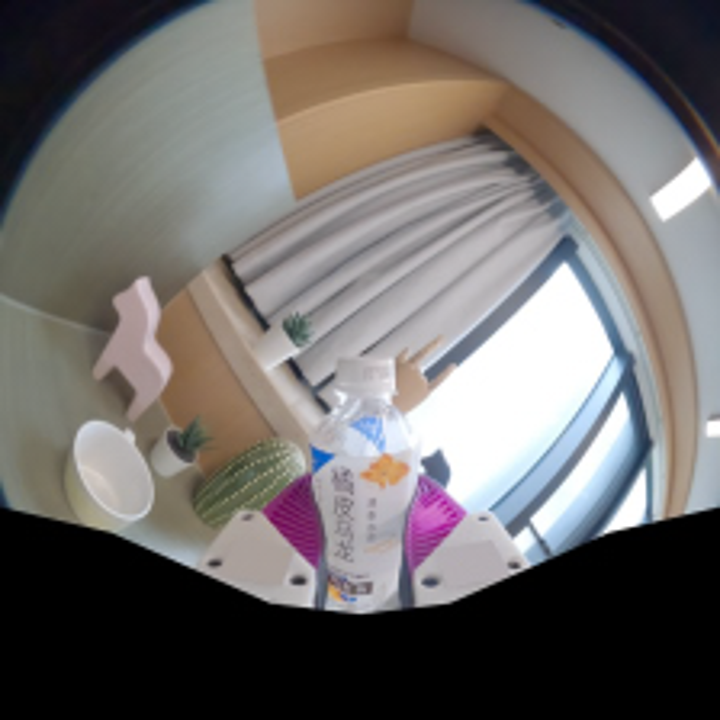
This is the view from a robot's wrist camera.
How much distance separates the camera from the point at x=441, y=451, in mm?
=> 489 mm.
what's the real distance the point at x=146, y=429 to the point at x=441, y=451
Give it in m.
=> 0.508 m.
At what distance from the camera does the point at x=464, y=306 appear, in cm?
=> 79.9 cm.
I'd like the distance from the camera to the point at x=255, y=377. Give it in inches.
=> 16.0 in.
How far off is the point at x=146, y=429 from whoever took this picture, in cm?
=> 32.0 cm.
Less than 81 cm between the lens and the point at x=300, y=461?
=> Yes.
